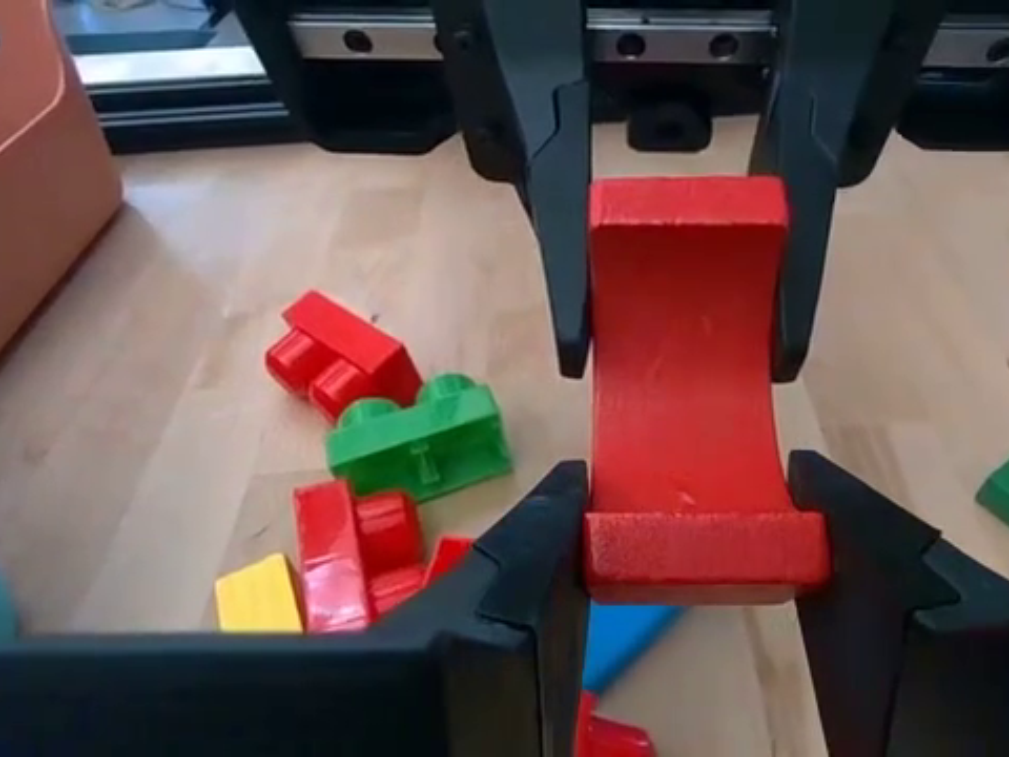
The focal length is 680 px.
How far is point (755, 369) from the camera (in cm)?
10.4
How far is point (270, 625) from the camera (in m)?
0.217
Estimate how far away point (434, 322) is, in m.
0.334
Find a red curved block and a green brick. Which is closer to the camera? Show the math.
Red curved block: at (698, 535), depth ≈ 8.2 cm
Green brick: at (427, 448), depth ≈ 25.1 cm
Comparison: 8.2 < 25.1
Answer: red curved block
